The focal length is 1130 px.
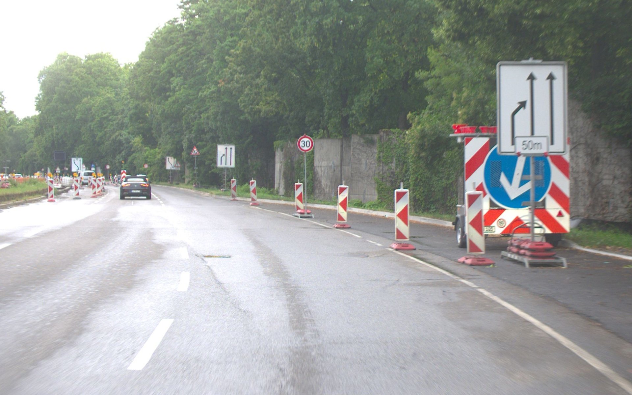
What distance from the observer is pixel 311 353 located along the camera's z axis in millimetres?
9705

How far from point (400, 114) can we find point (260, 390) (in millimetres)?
51119

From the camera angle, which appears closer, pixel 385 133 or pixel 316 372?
pixel 316 372

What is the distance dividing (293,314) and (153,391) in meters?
4.51

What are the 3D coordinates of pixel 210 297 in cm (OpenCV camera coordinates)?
(-129, 128, 1407)

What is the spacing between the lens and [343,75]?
185 ft

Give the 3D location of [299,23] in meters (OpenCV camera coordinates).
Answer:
(-0.84, -9.75, 65.07)

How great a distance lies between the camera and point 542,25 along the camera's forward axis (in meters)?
27.9

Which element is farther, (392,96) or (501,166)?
(392,96)

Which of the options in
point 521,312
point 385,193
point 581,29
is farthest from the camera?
point 385,193

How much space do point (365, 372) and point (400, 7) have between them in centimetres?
4725

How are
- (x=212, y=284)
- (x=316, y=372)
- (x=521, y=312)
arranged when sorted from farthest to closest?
(x=212, y=284)
(x=521, y=312)
(x=316, y=372)

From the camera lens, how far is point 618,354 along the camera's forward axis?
9.66m

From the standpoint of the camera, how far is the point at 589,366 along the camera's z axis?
29.3 feet

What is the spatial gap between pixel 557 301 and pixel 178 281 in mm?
5448

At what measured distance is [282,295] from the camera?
14.3m

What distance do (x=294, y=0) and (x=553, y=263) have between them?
154ft

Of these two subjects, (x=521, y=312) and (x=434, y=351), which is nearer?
(x=434, y=351)

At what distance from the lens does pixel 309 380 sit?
8.39 m

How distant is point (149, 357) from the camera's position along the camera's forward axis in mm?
9319

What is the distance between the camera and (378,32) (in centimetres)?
5886

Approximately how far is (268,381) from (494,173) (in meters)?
15.6

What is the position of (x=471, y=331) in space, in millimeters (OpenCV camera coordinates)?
(1534, 1334, 10986)
